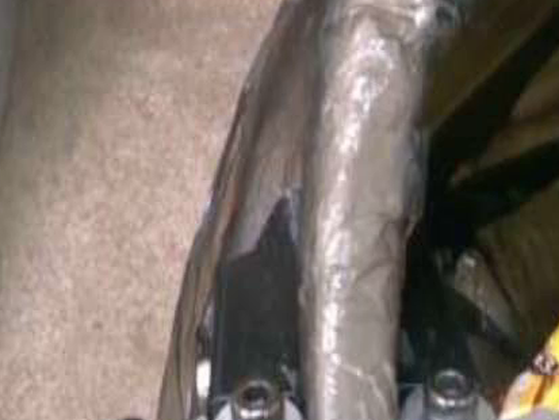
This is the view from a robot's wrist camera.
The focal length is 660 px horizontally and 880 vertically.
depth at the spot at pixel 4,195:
69.8cm
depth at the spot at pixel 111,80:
79.1cm
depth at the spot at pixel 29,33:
83.3cm
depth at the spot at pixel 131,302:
63.3cm
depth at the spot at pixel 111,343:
61.1cm
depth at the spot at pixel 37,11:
85.6cm
